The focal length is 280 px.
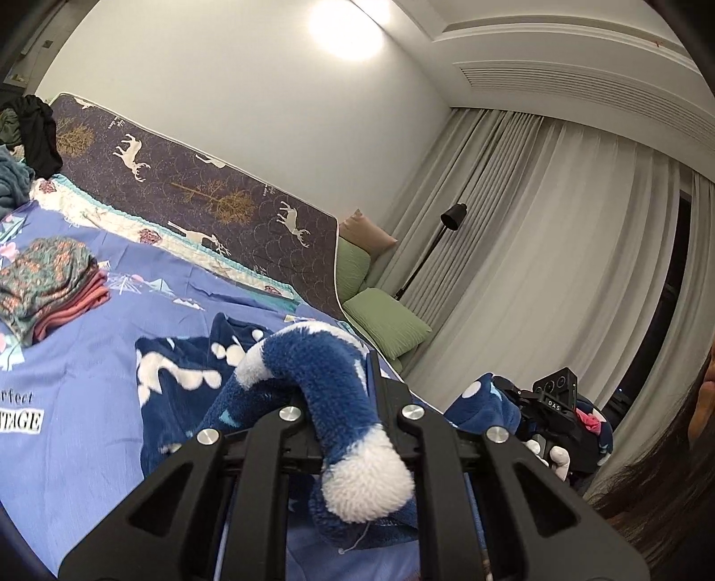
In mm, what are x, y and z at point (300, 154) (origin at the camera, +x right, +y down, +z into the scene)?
(-331, -821, 1498)

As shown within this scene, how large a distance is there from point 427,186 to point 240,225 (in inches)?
53.13

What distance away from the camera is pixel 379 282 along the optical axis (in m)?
1.971

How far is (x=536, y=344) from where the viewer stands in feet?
3.780

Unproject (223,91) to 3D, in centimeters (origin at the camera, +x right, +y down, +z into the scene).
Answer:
(-71.3, -107.8, 107.3)

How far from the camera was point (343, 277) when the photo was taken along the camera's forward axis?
176.5 centimetres

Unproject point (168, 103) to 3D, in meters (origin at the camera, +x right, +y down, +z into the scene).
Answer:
(-0.969, -0.968, 0.925)

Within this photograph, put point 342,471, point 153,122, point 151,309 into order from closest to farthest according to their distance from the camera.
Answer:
point 342,471
point 151,309
point 153,122

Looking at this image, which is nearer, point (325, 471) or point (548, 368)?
point (325, 471)

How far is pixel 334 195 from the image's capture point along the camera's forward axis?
1.742m

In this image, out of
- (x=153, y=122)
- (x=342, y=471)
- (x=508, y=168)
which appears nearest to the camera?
(x=342, y=471)

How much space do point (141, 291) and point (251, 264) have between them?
73.7 centimetres

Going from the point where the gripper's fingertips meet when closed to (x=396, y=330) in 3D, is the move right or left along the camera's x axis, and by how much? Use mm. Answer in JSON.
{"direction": "right", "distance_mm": 227}

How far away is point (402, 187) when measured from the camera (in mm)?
2015

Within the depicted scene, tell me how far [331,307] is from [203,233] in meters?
0.758

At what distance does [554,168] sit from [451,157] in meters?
0.800

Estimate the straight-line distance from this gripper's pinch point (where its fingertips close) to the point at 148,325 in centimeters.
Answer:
44.2

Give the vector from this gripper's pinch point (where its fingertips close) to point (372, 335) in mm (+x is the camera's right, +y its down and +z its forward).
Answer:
(101, 219, 1353)

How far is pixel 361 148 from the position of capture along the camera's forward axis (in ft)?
5.557

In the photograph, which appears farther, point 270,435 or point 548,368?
point 548,368

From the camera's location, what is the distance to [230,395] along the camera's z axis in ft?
0.332

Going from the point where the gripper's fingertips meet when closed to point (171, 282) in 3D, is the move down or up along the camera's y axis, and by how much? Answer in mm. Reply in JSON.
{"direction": "up", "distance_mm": 56}

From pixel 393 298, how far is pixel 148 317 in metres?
1.469

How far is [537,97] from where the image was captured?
1147 mm

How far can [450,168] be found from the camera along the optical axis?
1.769m

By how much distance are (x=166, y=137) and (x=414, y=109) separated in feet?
5.668

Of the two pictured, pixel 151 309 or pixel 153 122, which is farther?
pixel 153 122
